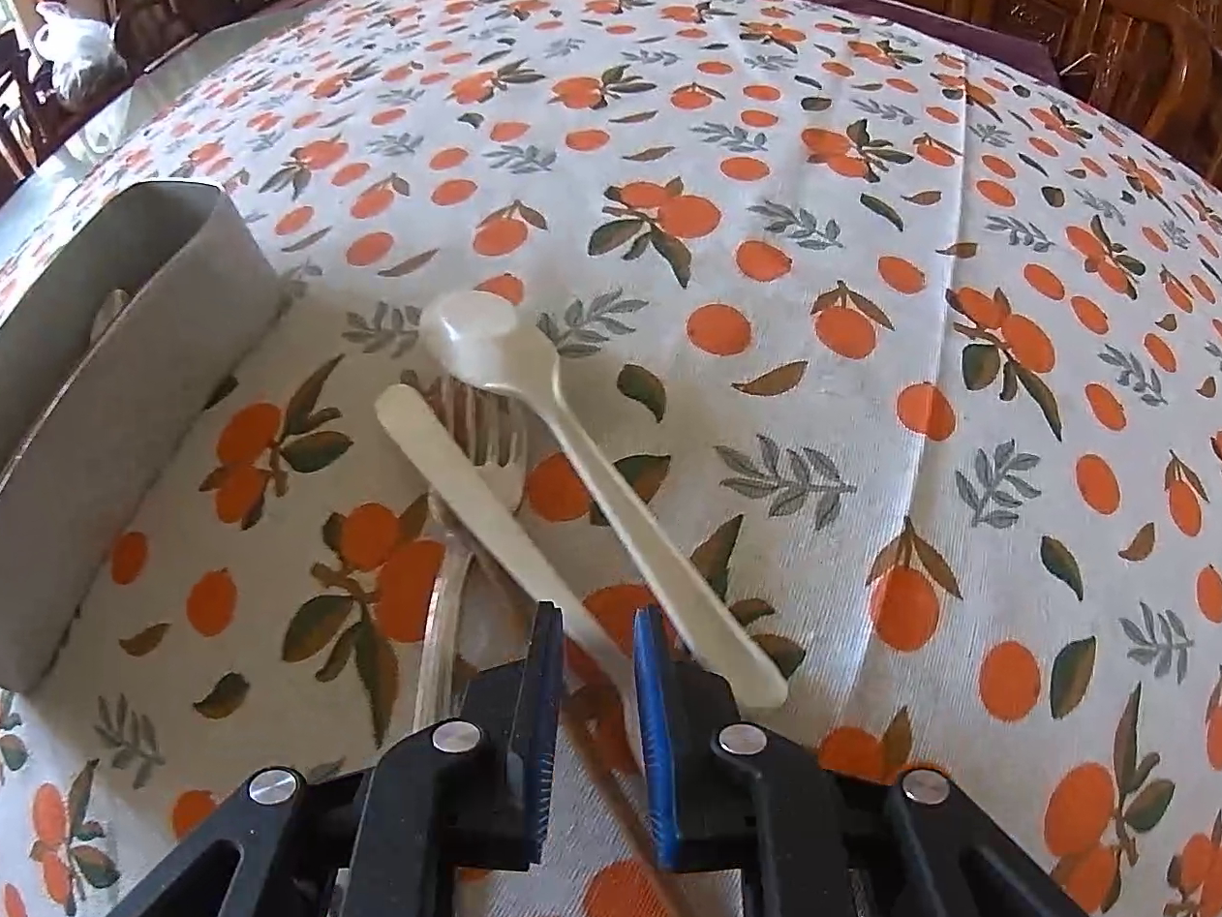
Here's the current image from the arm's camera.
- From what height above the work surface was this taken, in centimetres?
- approximately 14.0 centimeters
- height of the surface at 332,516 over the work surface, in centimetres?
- approximately 0.0 centimeters
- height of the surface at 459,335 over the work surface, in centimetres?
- approximately 2.4 centimeters
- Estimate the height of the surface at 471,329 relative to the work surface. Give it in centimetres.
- approximately 2.4 centimeters
